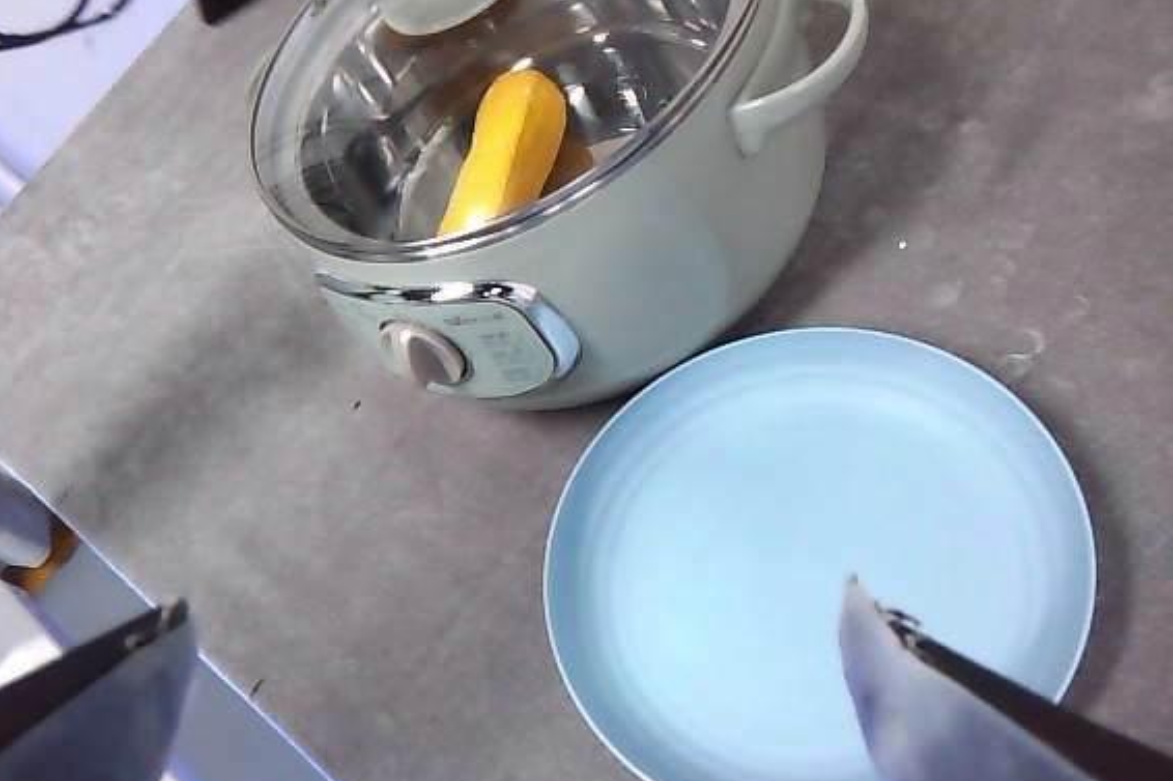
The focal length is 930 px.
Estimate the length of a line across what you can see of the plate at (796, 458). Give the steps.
Real size: about 19.8 cm
Opposite edges: (598, 732), (1029, 412)
Size in pixels = sqrt((1029 - 598)^2 + (732 - 412)^2) = 537 px
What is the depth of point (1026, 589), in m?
0.331
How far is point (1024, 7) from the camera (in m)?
0.457
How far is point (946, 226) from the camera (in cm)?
41.8
